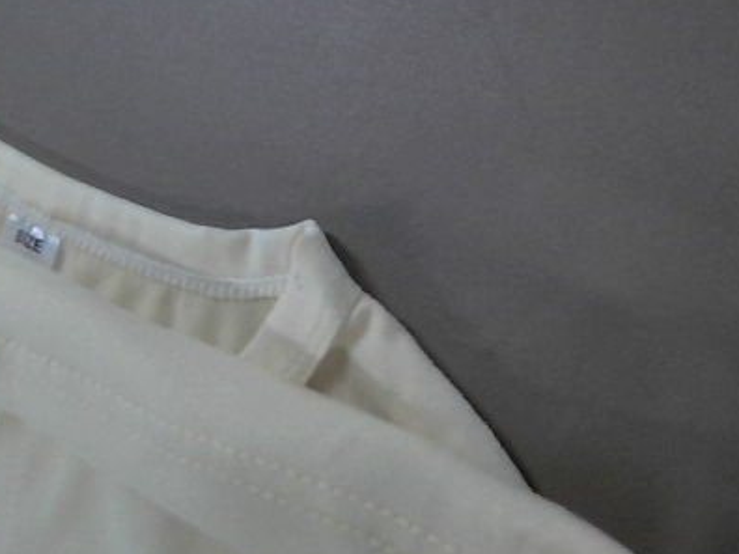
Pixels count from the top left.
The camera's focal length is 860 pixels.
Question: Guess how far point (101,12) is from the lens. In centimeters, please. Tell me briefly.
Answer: The camera sees point (101,12) at a depth of 23.5 centimetres.

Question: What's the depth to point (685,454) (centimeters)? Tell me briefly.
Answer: Point (685,454) is at a depth of 16.1 centimetres.

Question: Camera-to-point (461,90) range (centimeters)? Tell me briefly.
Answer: The z-distance from the camera to point (461,90) is 18.8 centimetres.

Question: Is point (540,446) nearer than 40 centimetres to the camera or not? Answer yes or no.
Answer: yes

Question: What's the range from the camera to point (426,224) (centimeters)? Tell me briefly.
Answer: From the viewpoint of this photo, point (426,224) is 18.9 centimetres away.

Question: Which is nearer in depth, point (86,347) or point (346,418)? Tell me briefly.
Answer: Weighing point (86,347) against point (346,418) for camera distance, the nearer is point (346,418).

